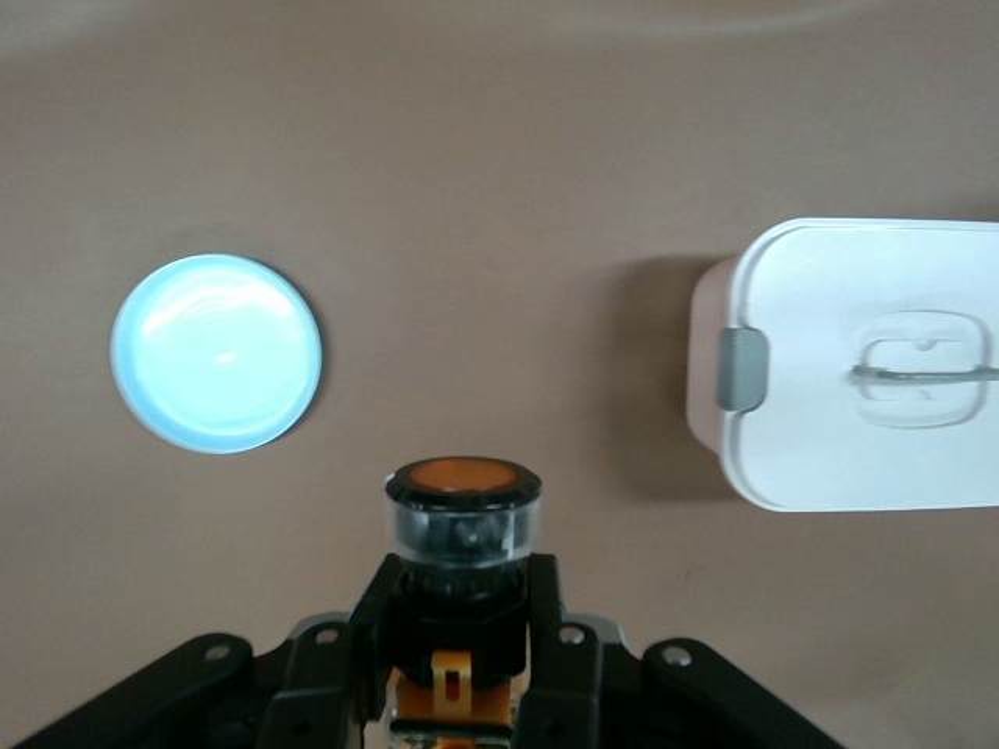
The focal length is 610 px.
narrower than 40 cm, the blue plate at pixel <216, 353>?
yes
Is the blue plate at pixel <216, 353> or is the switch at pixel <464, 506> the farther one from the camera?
The blue plate is further.
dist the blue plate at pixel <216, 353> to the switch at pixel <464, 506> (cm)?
Roughly 51.6 cm.
